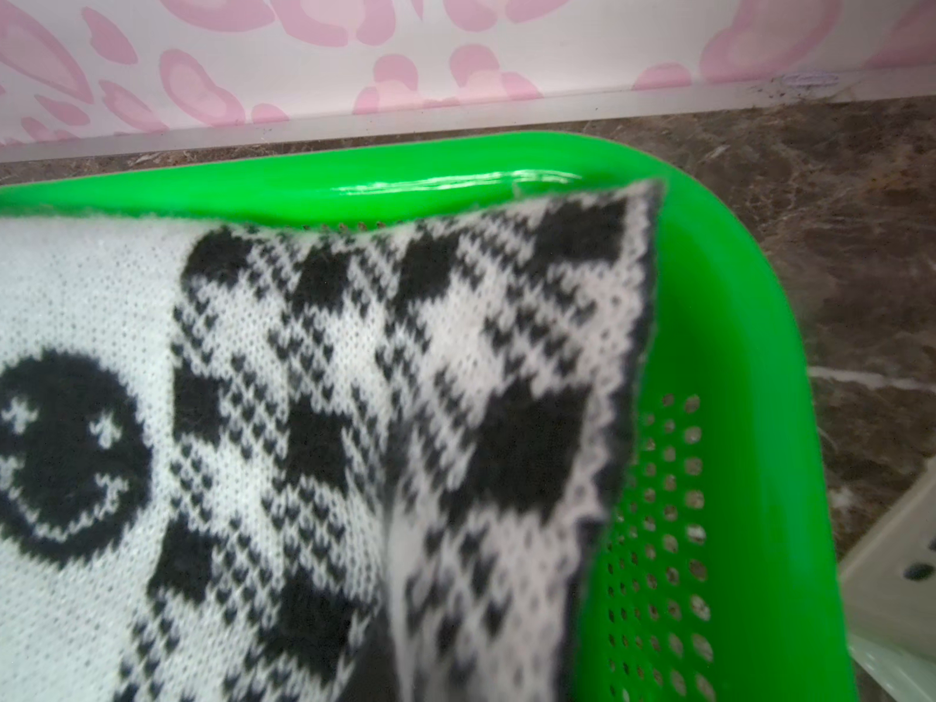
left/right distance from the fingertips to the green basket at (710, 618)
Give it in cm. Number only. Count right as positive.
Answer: 5.7
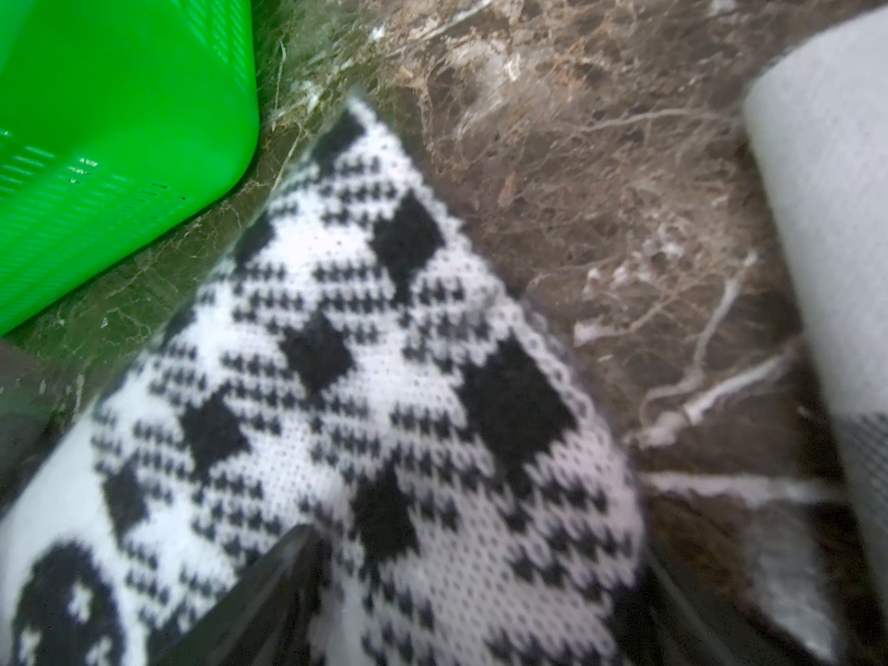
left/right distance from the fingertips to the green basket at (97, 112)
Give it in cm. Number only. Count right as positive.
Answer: -13.0
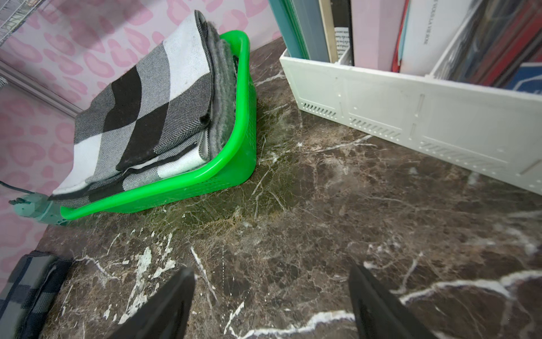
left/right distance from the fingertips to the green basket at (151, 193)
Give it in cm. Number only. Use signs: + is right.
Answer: -14.5
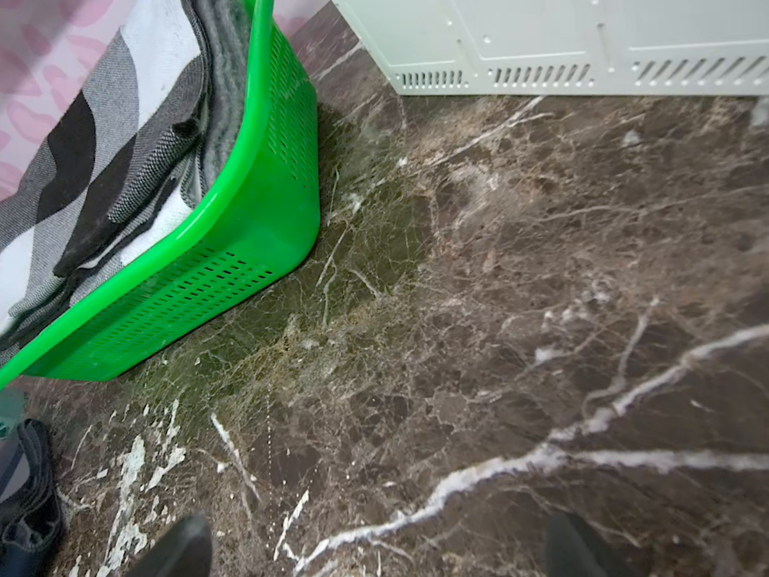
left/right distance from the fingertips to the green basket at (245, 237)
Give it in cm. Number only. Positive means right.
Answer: -8.1
